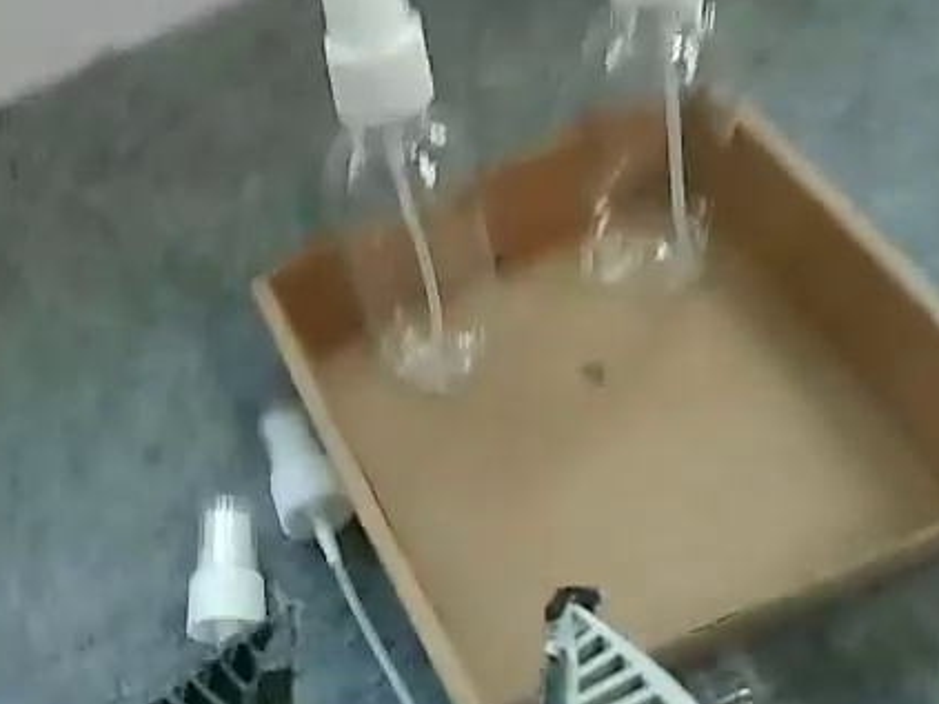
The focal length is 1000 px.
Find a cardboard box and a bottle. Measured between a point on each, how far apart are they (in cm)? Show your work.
Cardboard box: at (722, 456), depth ≈ 28.4 cm
Bottle: at (402, 196), depth ≈ 24.9 cm
Offset across the image ≈ 11.3 cm
Depth offset = 28.4 - 24.9 = 3.5 cm
Straight-line distance = sqrt(offset across the image^2 + depth offset^2) = sqrt(11.3^2 + 3.5^2) = 11.8 cm
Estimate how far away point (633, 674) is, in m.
0.11
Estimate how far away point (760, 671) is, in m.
0.26
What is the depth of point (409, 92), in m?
0.22
